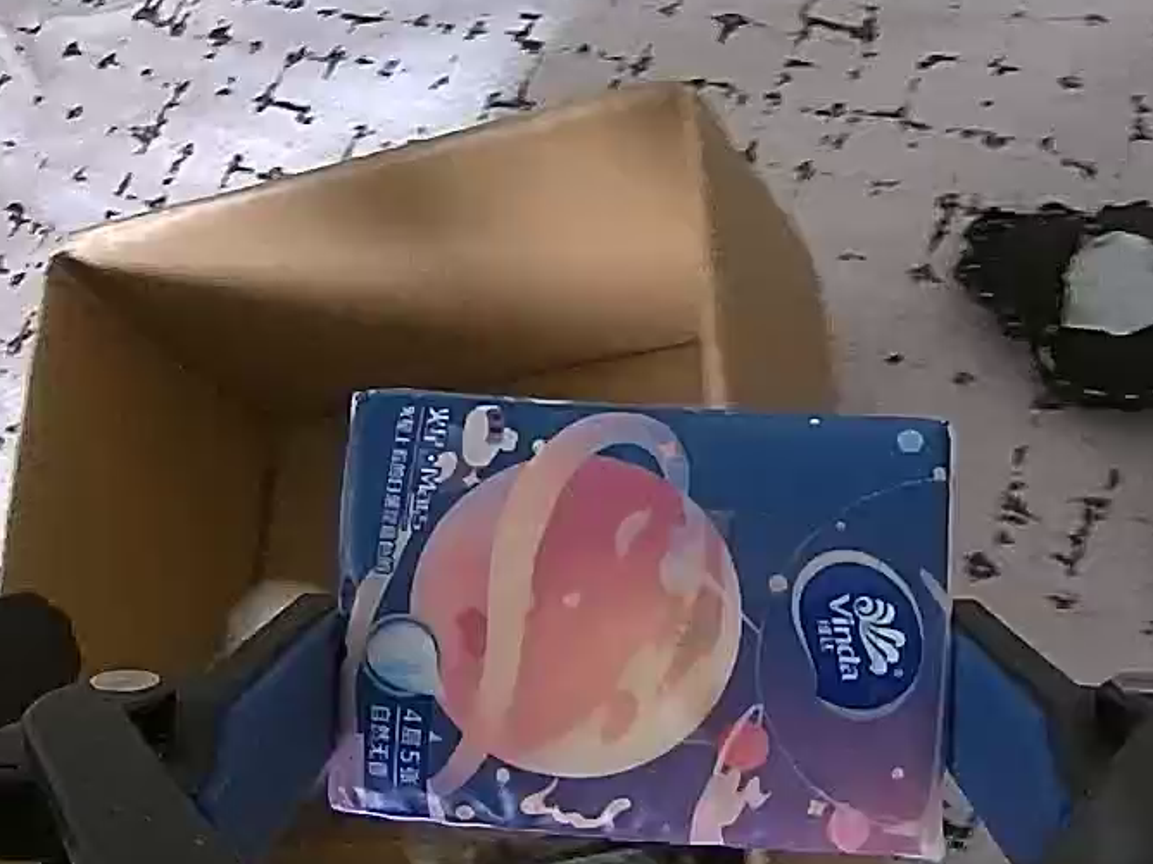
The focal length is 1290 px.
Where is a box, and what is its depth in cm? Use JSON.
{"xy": [604, 616], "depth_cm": 12.3}
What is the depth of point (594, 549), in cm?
12.6
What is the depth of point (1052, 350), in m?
0.276
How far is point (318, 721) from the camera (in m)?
0.116
